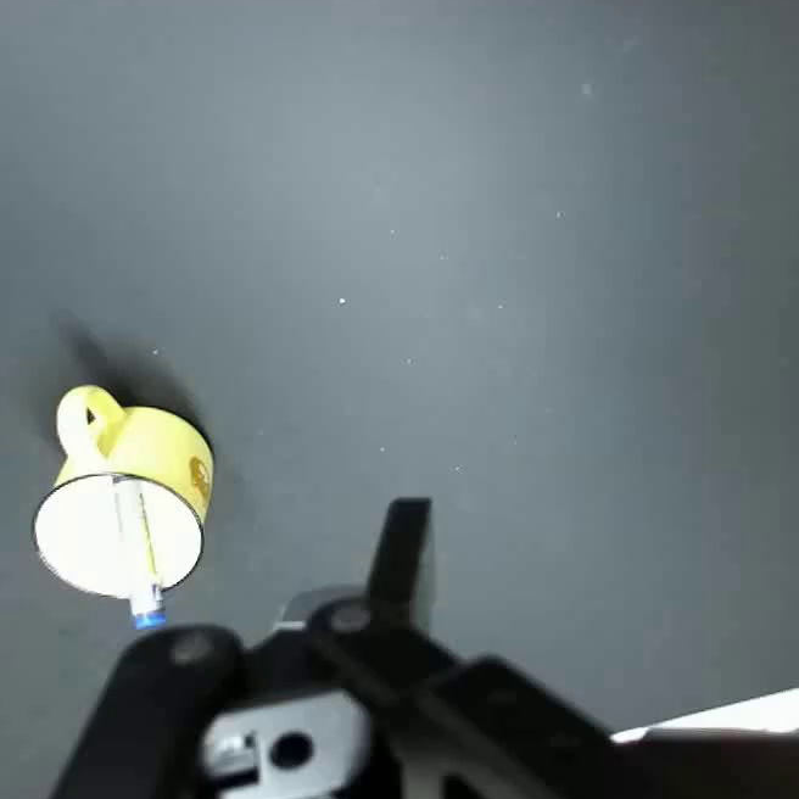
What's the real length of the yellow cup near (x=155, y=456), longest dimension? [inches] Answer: 4.7 in
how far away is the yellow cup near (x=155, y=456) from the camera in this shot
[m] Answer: 0.537 m
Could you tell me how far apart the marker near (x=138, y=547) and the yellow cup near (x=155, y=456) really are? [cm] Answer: 5.6 cm
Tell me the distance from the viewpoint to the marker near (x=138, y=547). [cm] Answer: 53.7 cm
